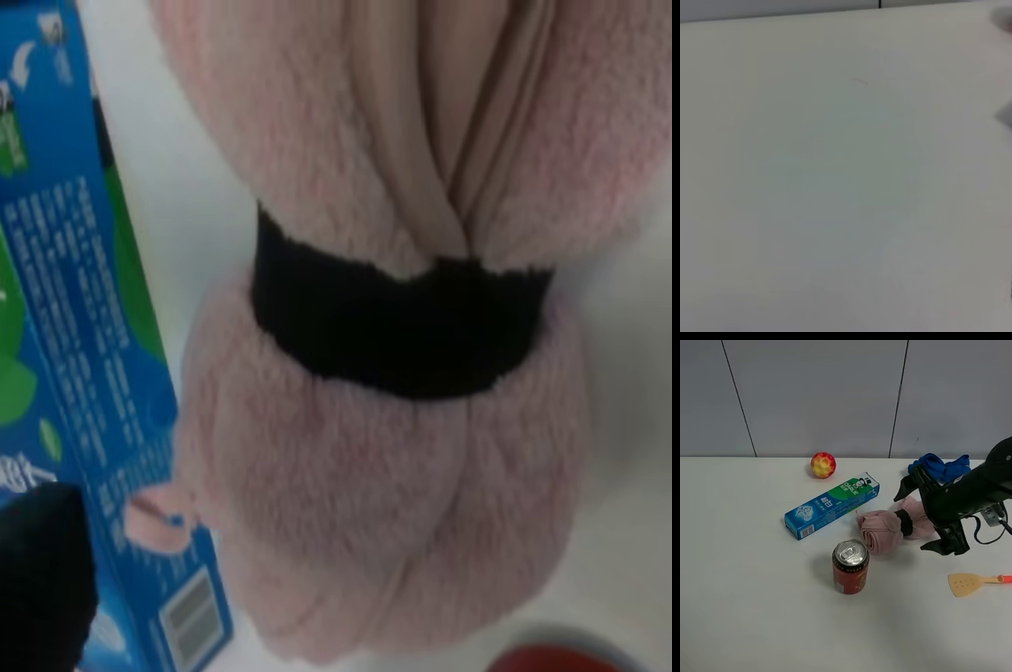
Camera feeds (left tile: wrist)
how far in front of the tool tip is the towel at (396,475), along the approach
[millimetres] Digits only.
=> 33
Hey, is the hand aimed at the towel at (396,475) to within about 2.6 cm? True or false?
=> true
